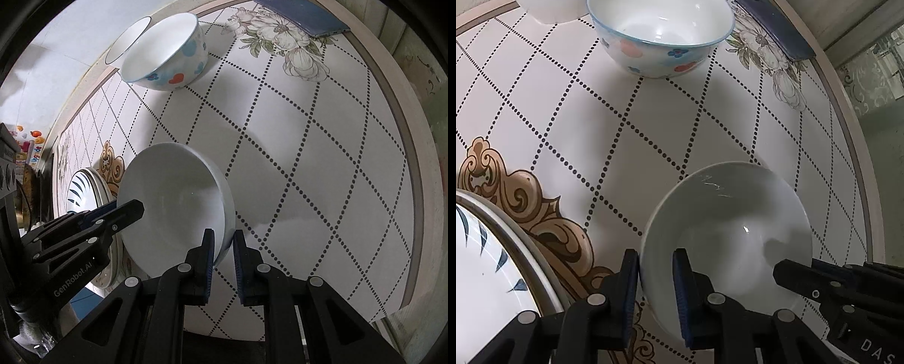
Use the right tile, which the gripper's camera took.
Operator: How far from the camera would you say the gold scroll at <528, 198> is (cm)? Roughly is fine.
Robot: 15 centimeters
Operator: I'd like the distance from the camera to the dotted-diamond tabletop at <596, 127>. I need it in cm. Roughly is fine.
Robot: 17 centimeters
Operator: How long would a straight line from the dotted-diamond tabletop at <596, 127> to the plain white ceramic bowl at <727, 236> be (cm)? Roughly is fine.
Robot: 13 centimeters
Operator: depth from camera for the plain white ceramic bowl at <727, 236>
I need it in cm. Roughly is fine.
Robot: 15 centimeters
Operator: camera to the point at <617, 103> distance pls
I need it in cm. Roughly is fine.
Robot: 18 centimeters
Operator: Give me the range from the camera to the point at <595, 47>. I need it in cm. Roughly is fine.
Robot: 18 centimeters
